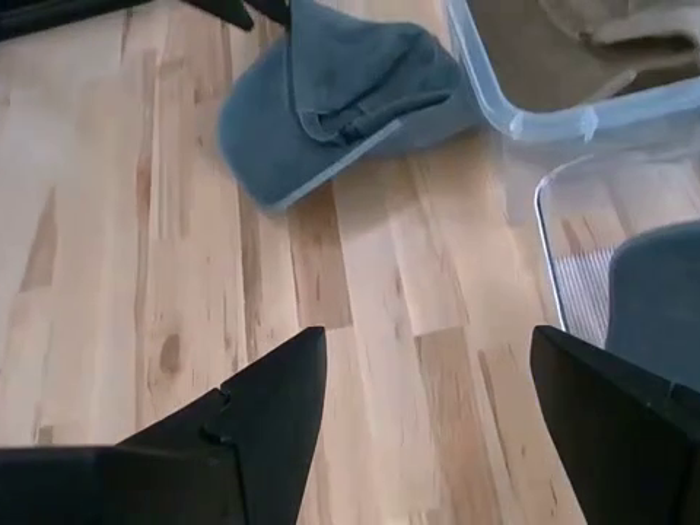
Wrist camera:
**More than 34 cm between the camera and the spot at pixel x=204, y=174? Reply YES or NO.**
YES

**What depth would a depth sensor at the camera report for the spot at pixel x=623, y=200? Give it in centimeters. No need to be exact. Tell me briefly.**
It's 36 cm away.

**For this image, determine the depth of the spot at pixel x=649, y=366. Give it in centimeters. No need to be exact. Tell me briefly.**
I'd estimate 28 cm.

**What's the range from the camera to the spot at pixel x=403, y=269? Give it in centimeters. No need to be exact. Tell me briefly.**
The camera is 38 cm from the spot at pixel x=403, y=269.

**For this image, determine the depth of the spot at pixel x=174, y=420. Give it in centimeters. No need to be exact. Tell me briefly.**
It's about 7 cm away.

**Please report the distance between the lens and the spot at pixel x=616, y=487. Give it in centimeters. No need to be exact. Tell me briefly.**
7 cm, roughly.

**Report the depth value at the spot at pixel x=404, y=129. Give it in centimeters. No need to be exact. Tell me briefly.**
It's roughly 38 cm from the lens.

